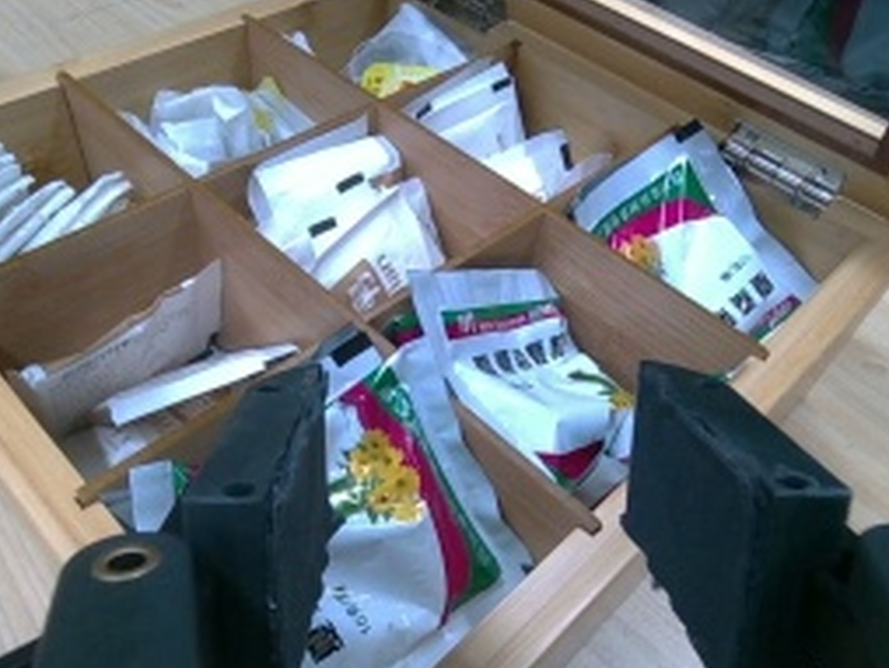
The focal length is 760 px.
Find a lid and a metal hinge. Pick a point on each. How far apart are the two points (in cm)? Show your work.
Lid: at (880, 50), depth ≈ 22.8 cm
Metal hinge: at (810, 183), depth ≈ 23.3 cm
Difference in the image plane ≈ 4.4 cm
Depth difference = 23.3 - 22.8 = 0.5 cm
Distance = √(difference in the image plane² + depth difference²) = √(4.4² + 0.5²) = 4.4 cm
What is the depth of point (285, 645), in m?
0.074
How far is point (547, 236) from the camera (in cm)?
21.5
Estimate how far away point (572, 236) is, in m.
0.209
